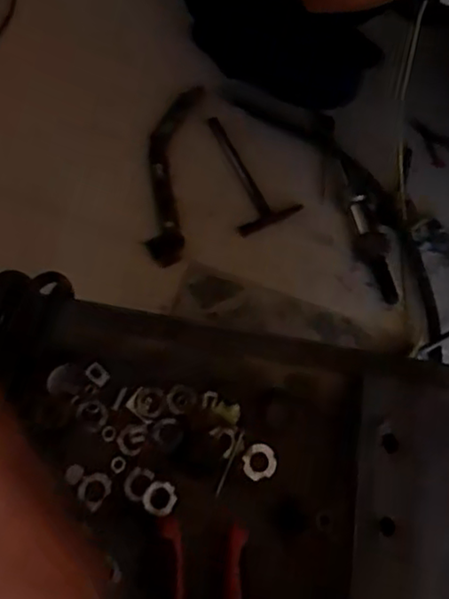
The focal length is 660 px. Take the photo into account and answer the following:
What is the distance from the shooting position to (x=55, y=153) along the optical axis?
1657 mm

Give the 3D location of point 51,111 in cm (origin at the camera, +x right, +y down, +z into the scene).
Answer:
(-45.3, -49.3, 169.3)

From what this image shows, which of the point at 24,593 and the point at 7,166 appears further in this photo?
the point at 7,166

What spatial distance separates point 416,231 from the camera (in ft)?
5.06

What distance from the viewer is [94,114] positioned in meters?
1.67

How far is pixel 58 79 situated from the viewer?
1701 mm

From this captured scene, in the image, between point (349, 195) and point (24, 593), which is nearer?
point (24, 593)

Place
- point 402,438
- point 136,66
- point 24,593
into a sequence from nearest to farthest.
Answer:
point 24,593 < point 402,438 < point 136,66

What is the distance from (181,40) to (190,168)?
0.35m

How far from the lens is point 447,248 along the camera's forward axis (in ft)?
5.02

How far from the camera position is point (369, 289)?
1500 millimetres

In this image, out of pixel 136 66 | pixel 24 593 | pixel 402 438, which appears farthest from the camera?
pixel 136 66

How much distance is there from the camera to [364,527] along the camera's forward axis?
0.44 m

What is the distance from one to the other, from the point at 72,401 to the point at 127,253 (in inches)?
41.52

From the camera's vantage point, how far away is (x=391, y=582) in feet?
1.40

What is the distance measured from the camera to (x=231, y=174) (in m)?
1.55

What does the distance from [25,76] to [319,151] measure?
0.81m

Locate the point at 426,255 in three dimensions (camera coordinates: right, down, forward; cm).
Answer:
(47.4, -10.7, 154.4)

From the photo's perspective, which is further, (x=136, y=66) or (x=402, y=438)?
(x=136, y=66)

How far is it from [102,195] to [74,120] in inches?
10.17

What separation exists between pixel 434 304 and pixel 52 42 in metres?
1.18

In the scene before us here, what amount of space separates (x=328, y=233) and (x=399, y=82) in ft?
1.28

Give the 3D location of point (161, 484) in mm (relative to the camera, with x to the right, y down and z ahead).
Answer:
(-40, 117, 459)
